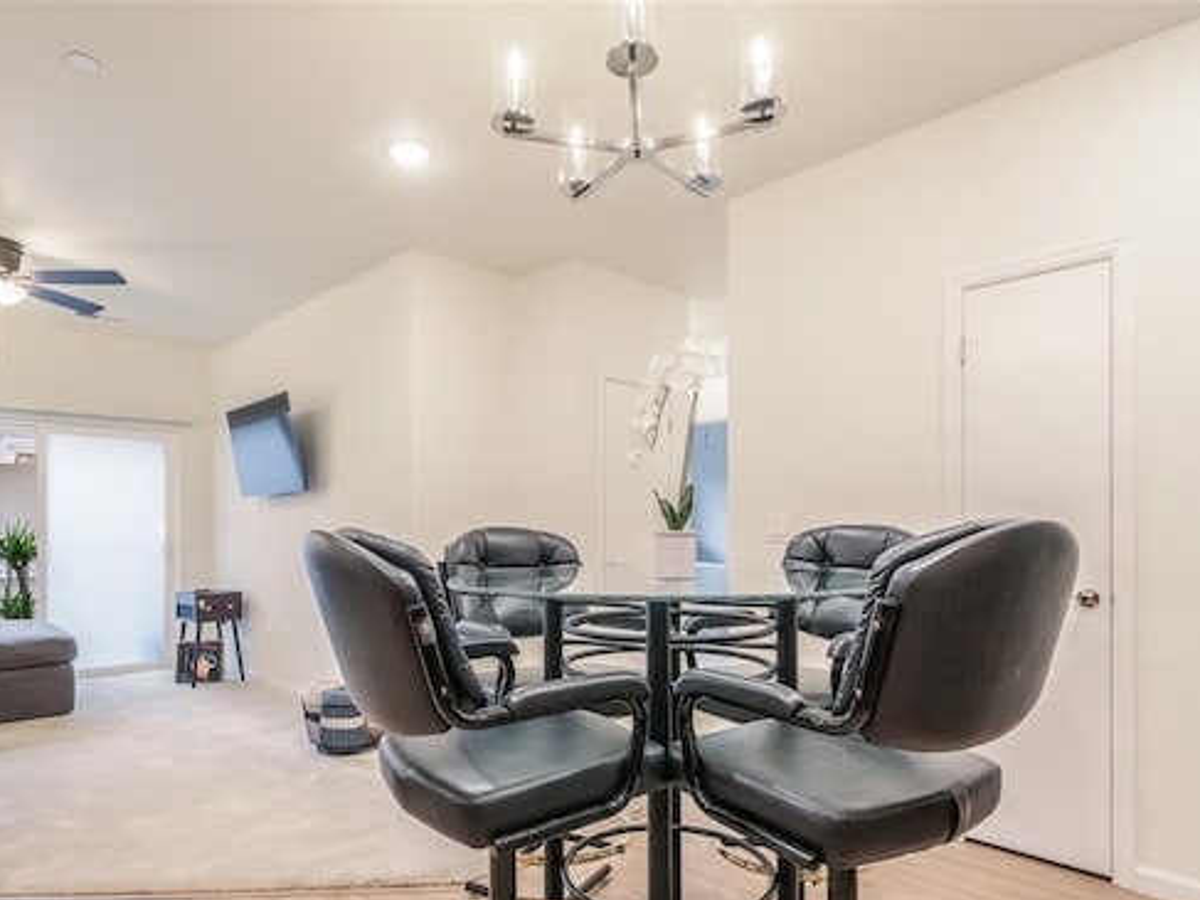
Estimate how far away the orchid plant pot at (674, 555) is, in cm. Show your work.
Endpoints: (674, 530), (675, 581)
Physical size ≈ 15.5 cm
Apparent size = √((675 − 674)² + (581 − 530)²) = 51 px
Focal length ≈ 700 px
Depth = focal length × physical size / apparent size = 700 × 15.5 / 51 = 212.7 cm
